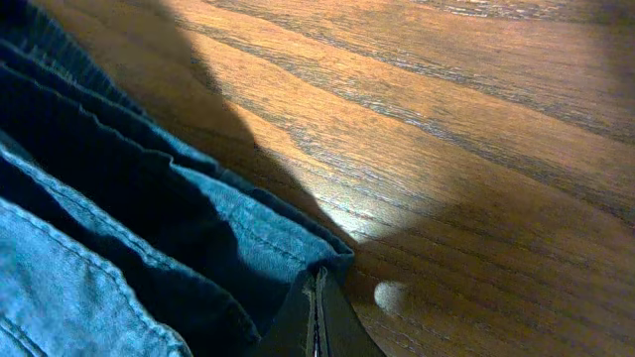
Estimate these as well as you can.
camera range to pixel <100, 72> = 137 millimetres.
viewer distance to pixel <204, 66> = 117 millimetres.
camera-to-pixel <516, 298> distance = 78 millimetres.
